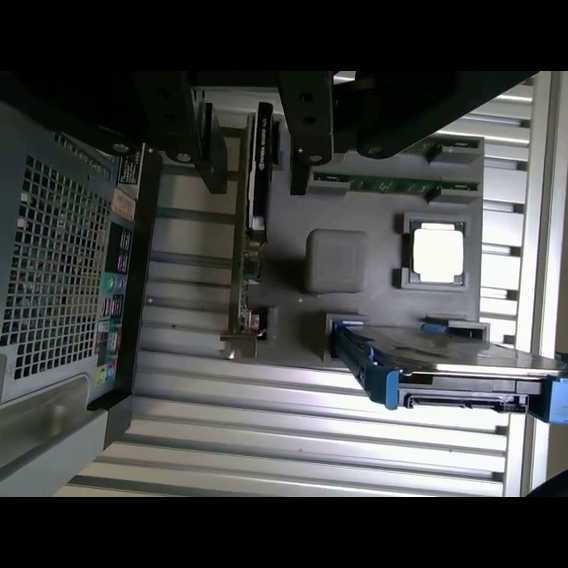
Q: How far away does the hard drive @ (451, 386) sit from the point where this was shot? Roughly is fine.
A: Maybe 15 centimetres.
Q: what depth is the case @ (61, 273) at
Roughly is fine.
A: Roughly 20 centimetres from the viewpoint.
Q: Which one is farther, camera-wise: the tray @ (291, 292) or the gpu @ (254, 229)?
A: The tray.
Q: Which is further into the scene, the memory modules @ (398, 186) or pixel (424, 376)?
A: It would be the memory modules @ (398, 186).
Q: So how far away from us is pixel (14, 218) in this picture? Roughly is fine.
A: Depth: 16 centimetres.
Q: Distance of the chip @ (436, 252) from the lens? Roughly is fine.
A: Its depth is about 29 centimetres.
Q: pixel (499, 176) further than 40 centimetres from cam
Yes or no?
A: no
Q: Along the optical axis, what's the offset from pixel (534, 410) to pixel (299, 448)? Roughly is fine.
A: About 16 centimetres further away.
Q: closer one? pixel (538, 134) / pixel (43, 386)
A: Looks like pixel (43, 386).
